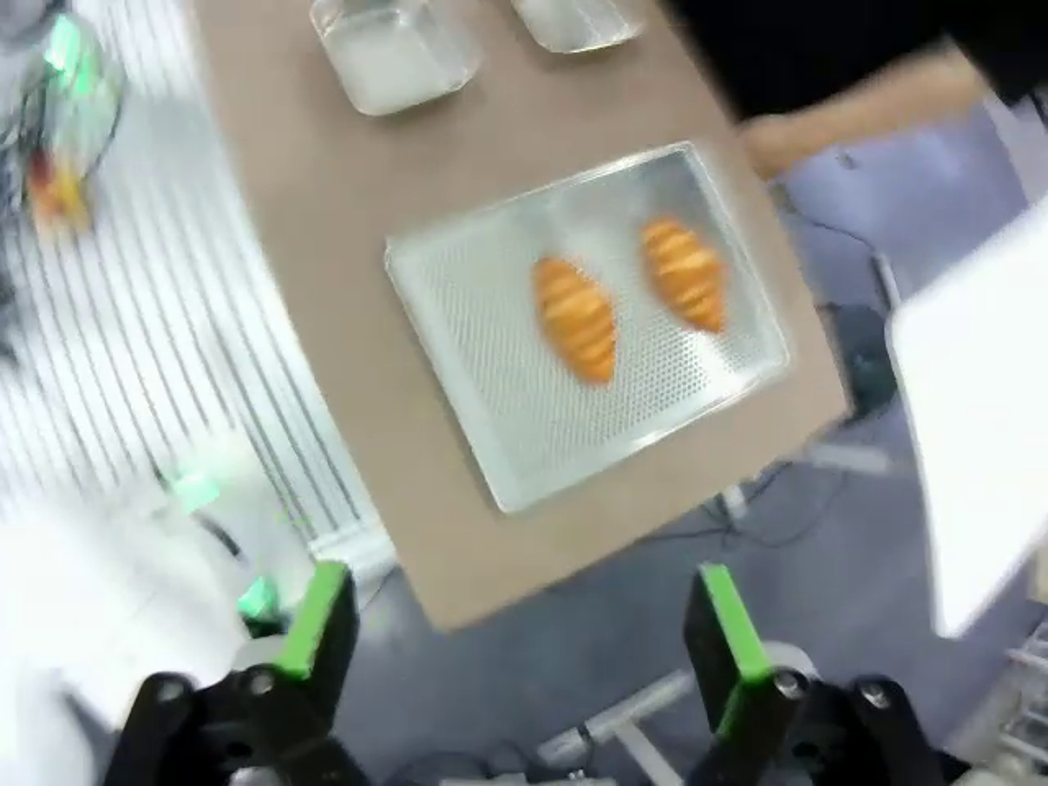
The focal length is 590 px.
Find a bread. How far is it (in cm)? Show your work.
Position in the image: (577, 318)
Edges: (566, 260), (588, 383)
Span in pixels = sqrt((588 - 566)^2 + (383 - 260)^2) = 125 px
Physical span: about 12.7 cm
Depth = focal length * physical span / span in pixels = 590 * 12.7 / 125 = 59.9 cm
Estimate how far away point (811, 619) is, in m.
1.786
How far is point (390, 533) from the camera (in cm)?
57.8
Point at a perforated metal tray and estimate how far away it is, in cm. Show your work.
Position in the image: (544, 429)
Edges: (534, 191), (653, 443)
Span in pixels = sqrt((653 - 534)^2 + (443 - 191)^2) = 279 px
Physical span: about 30.5 cm
Depth = focal length * physical span / span in pixels = 590 * 30.5 / 279 = 64.5 cm
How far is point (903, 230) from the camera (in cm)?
191.6
